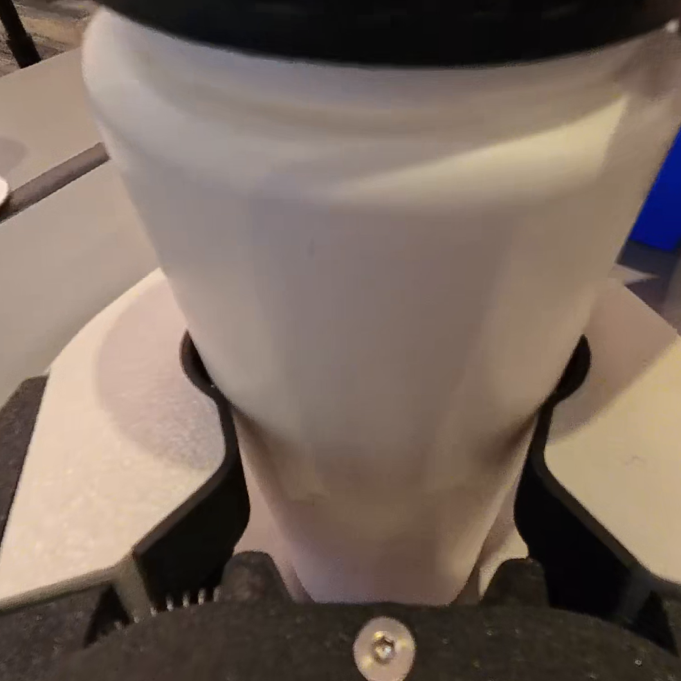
distance camera to the point at x=354, y=375 = 6 cm
the point at x=119, y=379 z distance from camera = 9 cm
direct distance the point at x=354, y=375–the point at x=112, y=440 = 4 cm
